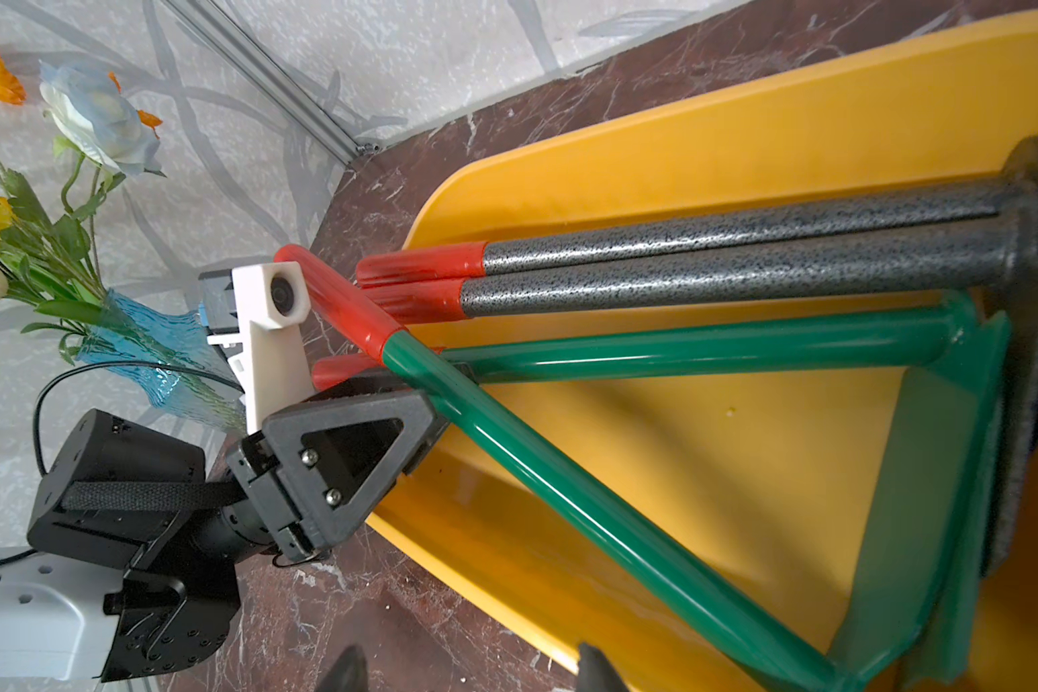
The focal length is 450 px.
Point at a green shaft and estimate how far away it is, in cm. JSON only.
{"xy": [793, 670], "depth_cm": 15.1}
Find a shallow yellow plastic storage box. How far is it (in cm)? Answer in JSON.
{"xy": [744, 460], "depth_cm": 21.9}
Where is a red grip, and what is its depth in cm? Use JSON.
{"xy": [439, 261], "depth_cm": 29.8}
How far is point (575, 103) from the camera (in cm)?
40.0
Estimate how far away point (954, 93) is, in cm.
17.1
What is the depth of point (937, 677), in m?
0.12
